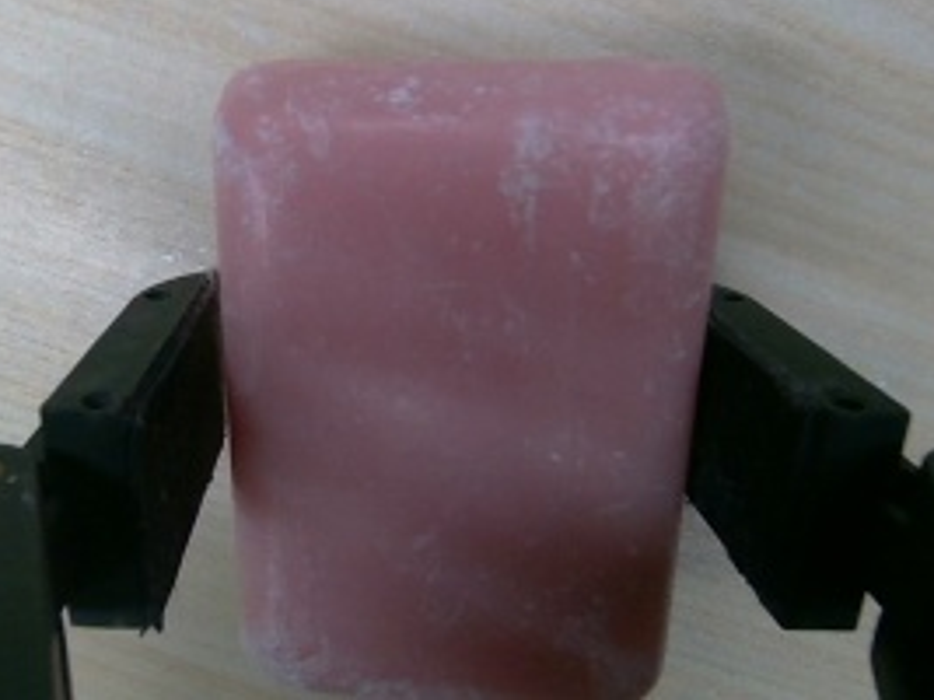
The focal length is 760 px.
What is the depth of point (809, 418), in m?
0.068
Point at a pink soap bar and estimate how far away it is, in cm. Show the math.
Position in the image: (467, 204)
Opposite edges: (229, 379), (694, 379)
Apparent span = 694 - 229 = 465 px
True span ≈ 4.6 cm
Distance from the camera = focal length * true span / apparent span = 760 * 4.6 / 465 = 7.5 cm
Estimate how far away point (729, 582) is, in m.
0.118
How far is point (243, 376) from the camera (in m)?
0.077
